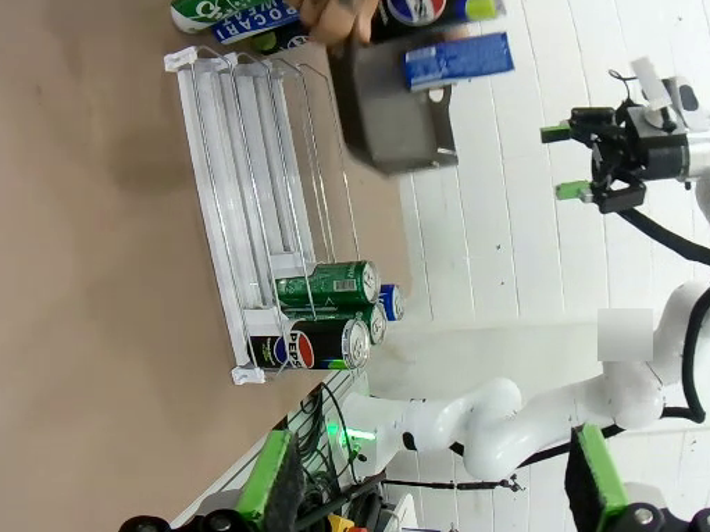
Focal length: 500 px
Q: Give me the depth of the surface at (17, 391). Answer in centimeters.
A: Roughly 31.7 cm
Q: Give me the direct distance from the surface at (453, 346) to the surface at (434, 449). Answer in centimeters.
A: Roughly 111.5 cm
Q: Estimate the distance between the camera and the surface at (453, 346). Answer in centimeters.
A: Roughly 210.0 cm
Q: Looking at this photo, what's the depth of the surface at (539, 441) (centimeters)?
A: Roughly 88.8 cm
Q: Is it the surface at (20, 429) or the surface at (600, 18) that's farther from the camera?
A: The surface at (600, 18)
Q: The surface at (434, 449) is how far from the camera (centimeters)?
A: Roughly 101.5 cm
